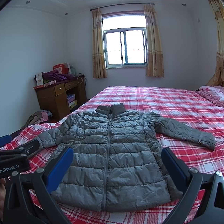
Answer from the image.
Is the surface at x=118, y=192 nearer to the point the photo was taken from than the surface at x=51, y=67? Yes or no?
Answer: Yes.
which one closer to camera, the surface at x=136, y=47 or the surface at x=113, y=65? Use a full sentence.
Answer: Depth-wise, of the surface at x=136, y=47 and the surface at x=113, y=65, the nearer is the surface at x=136, y=47.
Which one's further back, the surface at x=129, y=99 or the surface at x=85, y=39? Use a full sentence.
Answer: Of the two, the surface at x=129, y=99 and the surface at x=85, y=39, the farther is the surface at x=85, y=39.
Give me the range from the camera to the surface at x=199, y=115. (in centimetres) Tell me briefly.
Answer: Measured from the camera, the surface at x=199, y=115 is 61cm away.
